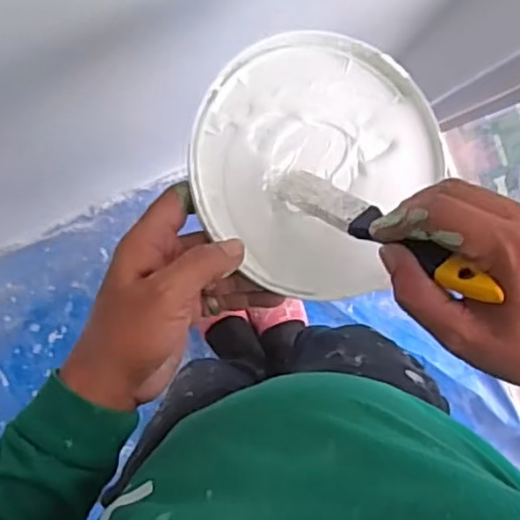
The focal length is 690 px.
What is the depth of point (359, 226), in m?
0.39
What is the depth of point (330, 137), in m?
0.44
